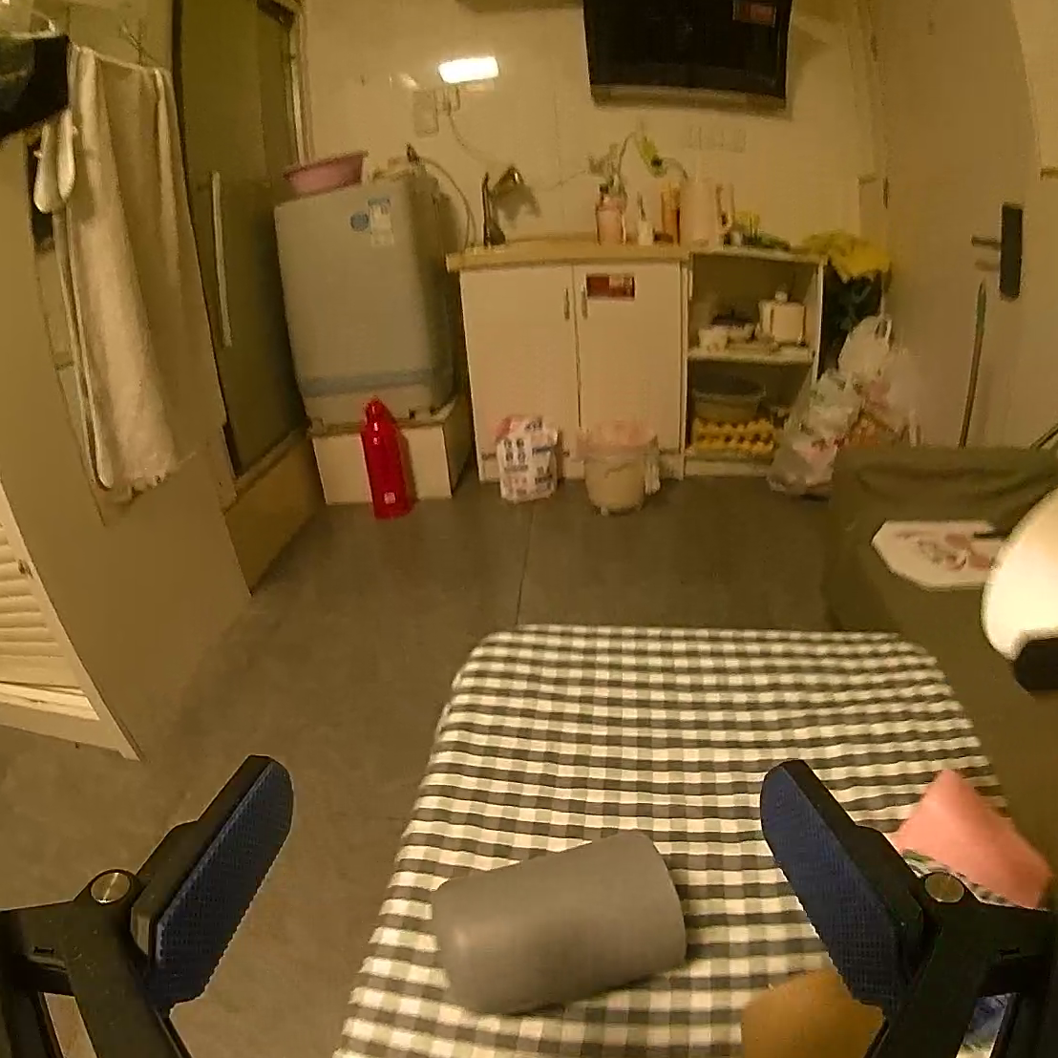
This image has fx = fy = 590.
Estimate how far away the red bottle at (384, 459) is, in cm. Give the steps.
Physical size ≈ 38.8 cm
Edge pixels: (373, 398), (395, 517)
Apparent size = √((395 - 373)² + (517 - 398)²) = 121 px
Depth = focal length · physical size / apparent size = 590 · 38.8 / 121 = 189.2 cm
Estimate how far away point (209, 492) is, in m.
1.30
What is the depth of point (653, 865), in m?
0.22
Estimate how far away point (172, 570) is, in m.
1.16
